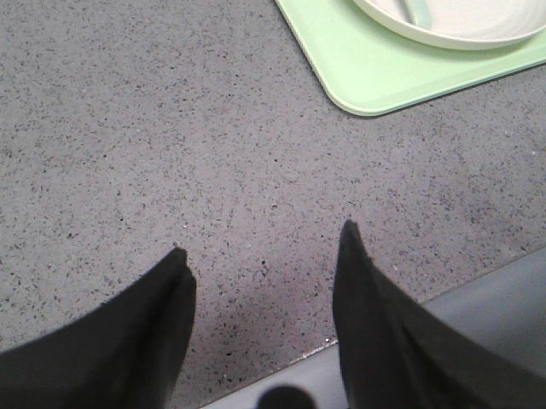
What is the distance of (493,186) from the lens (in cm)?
31.9

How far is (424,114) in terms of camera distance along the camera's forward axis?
0.345 metres

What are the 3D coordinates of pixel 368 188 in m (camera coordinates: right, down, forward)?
(0.070, 0.002, 0.309)

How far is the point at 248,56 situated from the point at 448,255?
0.224 meters

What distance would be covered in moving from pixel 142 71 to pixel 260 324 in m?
0.221

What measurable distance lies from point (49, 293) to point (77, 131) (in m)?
0.120

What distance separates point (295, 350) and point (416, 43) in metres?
0.282

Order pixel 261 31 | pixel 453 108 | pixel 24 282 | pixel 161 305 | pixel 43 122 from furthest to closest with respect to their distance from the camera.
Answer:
pixel 261 31
pixel 453 108
pixel 43 122
pixel 24 282
pixel 161 305

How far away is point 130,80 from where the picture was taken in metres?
0.339

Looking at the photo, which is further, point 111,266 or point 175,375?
point 111,266

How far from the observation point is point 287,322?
0.263 meters

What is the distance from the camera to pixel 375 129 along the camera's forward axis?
334mm

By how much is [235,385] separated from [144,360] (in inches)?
7.14

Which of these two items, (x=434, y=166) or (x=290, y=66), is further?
(x=290, y=66)

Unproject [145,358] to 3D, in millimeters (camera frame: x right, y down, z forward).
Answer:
(-25, 34, 83)

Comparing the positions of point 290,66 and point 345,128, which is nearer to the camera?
point 345,128

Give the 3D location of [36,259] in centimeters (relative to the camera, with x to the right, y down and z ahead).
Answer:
(-15.1, 4.7, 26.9)

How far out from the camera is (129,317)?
0.080 meters

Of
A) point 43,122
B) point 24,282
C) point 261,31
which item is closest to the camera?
point 24,282

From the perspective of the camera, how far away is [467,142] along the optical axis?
1.101ft

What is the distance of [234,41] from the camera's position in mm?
366

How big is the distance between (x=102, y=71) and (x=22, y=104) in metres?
0.064

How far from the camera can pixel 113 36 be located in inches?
14.10
